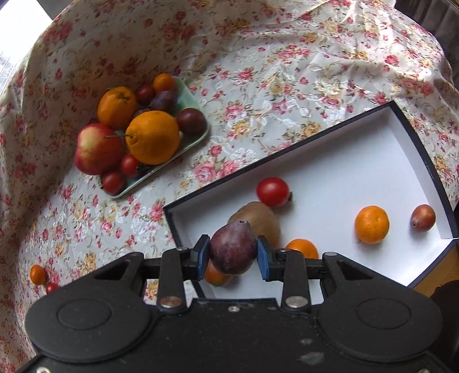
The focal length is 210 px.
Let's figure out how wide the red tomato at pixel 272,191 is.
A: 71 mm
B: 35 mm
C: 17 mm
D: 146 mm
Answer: B
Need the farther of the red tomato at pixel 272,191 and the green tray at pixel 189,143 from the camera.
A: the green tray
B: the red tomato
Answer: A
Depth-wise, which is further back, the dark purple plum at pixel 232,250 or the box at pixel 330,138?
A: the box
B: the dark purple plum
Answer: A
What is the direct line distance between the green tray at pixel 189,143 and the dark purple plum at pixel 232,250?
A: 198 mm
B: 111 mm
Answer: A
